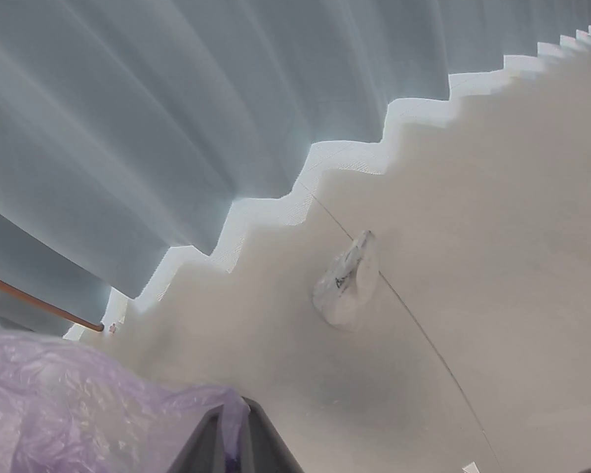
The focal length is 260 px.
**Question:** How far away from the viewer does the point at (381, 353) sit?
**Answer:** 28.6 centimeters

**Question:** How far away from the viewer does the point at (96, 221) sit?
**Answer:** 38.6 centimeters

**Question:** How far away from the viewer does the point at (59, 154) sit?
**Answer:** 31.4 centimeters

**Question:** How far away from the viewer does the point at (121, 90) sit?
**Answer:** 29.9 centimeters

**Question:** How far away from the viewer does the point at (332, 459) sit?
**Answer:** 22.4 centimeters

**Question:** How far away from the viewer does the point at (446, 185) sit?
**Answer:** 39.7 centimeters

